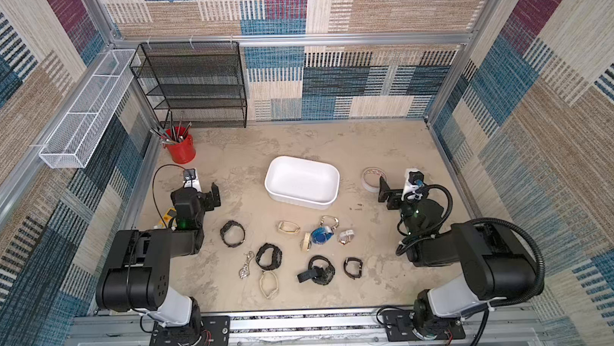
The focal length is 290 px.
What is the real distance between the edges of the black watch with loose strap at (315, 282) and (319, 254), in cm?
8.1
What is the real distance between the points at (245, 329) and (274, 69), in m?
0.84
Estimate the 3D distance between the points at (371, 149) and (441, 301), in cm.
61.4
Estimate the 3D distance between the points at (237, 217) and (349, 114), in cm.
65.1
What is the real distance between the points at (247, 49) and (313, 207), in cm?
58.9
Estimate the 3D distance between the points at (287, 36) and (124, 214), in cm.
84.3
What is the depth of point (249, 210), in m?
0.97
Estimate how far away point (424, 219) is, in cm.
70.6
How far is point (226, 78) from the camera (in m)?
1.10
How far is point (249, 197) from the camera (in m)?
1.01
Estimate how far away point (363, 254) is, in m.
0.88
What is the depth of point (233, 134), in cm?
119.6
